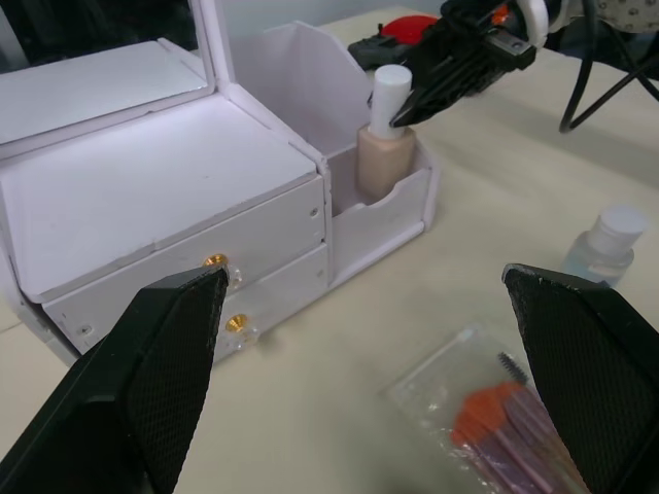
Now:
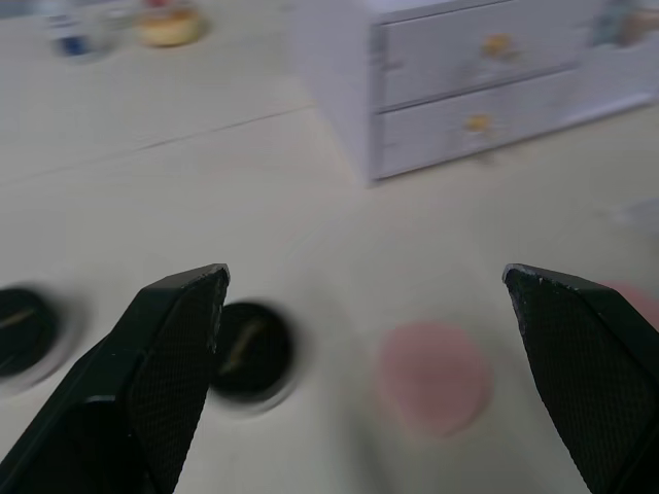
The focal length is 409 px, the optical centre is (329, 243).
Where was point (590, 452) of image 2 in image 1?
on the gripper
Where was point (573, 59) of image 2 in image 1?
[318, 237]
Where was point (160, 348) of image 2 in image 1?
on the gripper
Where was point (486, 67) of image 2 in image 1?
hidden
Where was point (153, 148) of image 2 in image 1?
out of view
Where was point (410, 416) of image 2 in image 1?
out of view
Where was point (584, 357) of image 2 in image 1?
on the gripper
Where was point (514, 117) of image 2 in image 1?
[279, 301]
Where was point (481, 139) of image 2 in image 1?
[250, 331]
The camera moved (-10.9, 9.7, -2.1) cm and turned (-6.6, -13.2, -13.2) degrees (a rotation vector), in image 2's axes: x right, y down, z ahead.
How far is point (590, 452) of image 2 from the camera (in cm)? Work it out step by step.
Same point in image 1: it moves with the camera, so can't triangulate
Depth by eye ~ 6.8 cm
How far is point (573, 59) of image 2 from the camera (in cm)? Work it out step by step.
Same point in image 1: (318, 237)
Lens distortion: small
Corrected for the turn = (318, 237) rotated by (6.6, 13.2, 13.2) degrees = (420, 198)
Parallax in x = 420 - 573 = -153 px
Pixels from centre = 420 - 329 = 91 px
Depth = (focal length * move right - pixels from centre * move ahead) / parallax = (409 * (-10.9) - 91 * (-2.1)) / (-153) = (-4458.1 - (-191.1)) / (-153) = -4267 / (-153) = 27.9 cm
